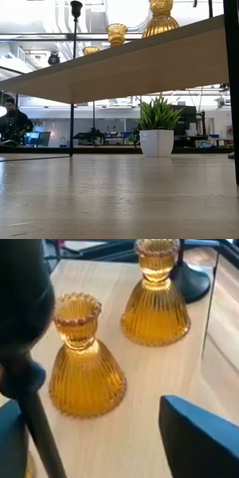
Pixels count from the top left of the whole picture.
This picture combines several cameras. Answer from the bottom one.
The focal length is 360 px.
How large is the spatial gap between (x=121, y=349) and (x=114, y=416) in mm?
82

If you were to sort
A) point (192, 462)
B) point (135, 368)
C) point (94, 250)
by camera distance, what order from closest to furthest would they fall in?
point (192, 462) < point (135, 368) < point (94, 250)

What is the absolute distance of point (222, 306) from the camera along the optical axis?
0.637m

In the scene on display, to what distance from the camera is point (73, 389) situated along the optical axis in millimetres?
298

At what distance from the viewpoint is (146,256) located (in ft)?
1.061

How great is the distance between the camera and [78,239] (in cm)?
77.7

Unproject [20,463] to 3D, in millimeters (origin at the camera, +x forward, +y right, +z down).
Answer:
(90, -25, 27)

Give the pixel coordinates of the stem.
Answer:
(47, 461)

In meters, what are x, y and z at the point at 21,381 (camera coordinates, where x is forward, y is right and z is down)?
(0.081, -0.022, 0.005)

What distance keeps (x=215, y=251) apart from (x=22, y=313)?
2.456 feet

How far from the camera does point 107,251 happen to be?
751 millimetres

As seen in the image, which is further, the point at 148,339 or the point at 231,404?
the point at 231,404

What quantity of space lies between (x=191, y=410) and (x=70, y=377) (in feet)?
0.673

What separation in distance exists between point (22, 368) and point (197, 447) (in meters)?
0.044

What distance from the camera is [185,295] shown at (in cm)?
40.2

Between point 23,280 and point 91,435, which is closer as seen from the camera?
point 23,280

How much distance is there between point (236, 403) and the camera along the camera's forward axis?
1.622 feet

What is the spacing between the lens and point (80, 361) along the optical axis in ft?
0.951
